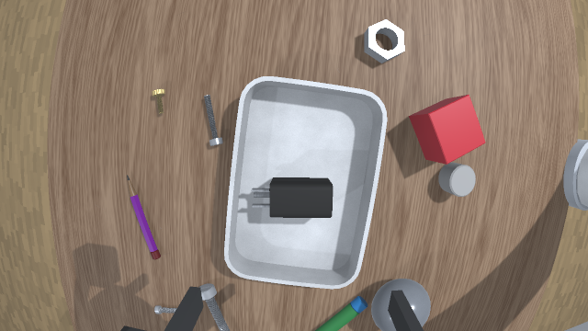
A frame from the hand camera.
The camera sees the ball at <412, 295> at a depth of 8.8 inches.
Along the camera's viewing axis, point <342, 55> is 9.7 inches out.
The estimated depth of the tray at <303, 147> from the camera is 9.9 inches.
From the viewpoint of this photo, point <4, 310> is 42.2 inches away.
